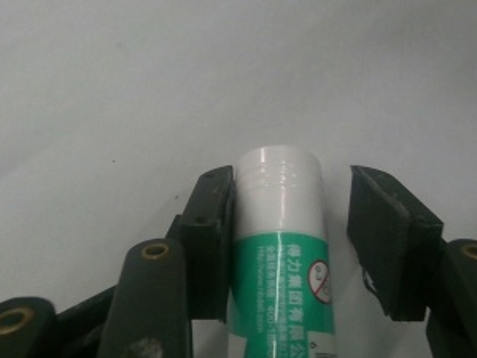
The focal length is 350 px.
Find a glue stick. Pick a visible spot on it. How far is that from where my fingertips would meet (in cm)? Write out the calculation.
Where the fingertips would meet: pixel (288, 197), depth ≈ 11.2 cm
Glue stick: pixel (282, 325), depth ≈ 7.3 cm
Forward = object depth - fingertip depth = 7.3 - 11.2 = -3.9 cm
Right of the fingertips ≈ -0.5 cm
Down from the fingertips ≈ 2.6 cm
Distance = √(forward² + right² + down²) = √((-3.9)² + (-0.5)² + 2.6²) = 4.7 cm
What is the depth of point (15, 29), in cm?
15.9
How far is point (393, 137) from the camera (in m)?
0.128
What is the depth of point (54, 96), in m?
0.139
